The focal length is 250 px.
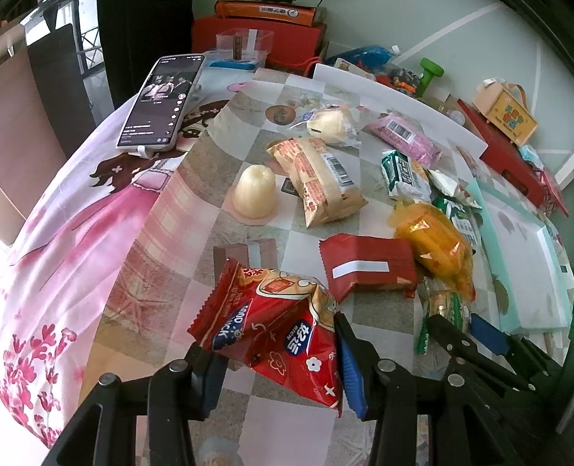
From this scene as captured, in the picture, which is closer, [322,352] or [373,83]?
[322,352]

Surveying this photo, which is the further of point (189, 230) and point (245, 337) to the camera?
point (189, 230)

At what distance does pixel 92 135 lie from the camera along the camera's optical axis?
237 mm

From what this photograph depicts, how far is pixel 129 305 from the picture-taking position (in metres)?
0.121

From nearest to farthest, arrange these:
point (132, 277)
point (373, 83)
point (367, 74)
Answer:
point (132, 277) → point (373, 83) → point (367, 74)

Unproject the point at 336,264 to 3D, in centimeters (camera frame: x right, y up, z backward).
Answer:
(3.8, -2.4, -18.1)

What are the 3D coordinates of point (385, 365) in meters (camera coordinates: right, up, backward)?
(0.035, -0.045, -0.071)

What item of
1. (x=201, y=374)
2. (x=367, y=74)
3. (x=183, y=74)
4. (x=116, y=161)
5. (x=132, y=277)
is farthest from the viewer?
(x=367, y=74)

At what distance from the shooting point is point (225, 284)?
9.4cm

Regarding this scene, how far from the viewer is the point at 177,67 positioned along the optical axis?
251mm

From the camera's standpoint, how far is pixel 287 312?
90mm

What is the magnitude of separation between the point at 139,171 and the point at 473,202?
40.8cm

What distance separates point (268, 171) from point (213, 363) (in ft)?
0.490

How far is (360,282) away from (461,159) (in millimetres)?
374

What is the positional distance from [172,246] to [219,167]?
3.74 inches

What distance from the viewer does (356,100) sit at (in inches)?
14.01

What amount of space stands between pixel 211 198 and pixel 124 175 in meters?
0.110

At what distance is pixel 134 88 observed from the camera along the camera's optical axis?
352 mm

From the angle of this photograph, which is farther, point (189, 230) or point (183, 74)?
point (183, 74)

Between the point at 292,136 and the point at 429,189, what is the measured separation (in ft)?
0.563

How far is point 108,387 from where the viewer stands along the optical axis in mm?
54

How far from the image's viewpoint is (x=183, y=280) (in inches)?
6.29

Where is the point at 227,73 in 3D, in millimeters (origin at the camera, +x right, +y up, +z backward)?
(-104, 293, -369)
